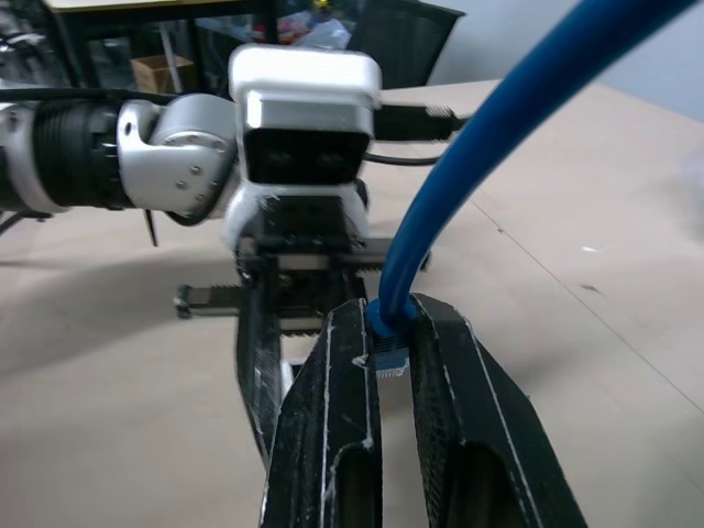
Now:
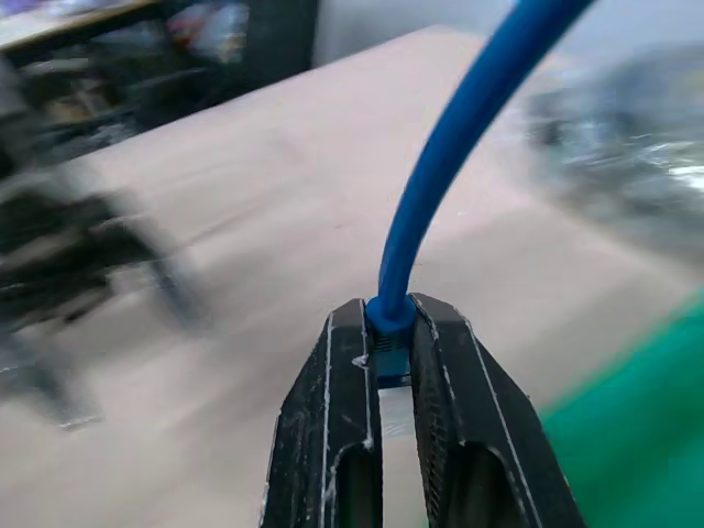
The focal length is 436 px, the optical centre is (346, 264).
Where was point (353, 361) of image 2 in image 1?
on the gripper
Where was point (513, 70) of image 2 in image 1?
on the gripper
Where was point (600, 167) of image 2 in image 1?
out of view
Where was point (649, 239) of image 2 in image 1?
out of view
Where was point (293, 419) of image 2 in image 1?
on the gripper
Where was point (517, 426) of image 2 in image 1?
on the gripper
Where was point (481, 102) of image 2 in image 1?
on the gripper
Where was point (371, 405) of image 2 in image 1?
on the gripper
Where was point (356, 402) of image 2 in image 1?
on the gripper
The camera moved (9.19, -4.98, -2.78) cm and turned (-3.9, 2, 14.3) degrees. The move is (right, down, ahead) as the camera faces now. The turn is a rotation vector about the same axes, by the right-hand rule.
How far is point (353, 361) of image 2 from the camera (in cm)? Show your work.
In image 1: it moves with the camera, so can't triangulate
Estimated depth: about 7.0 cm
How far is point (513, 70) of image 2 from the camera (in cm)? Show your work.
In image 1: it moves with the camera, so can't triangulate
Estimated depth: about 5.8 cm
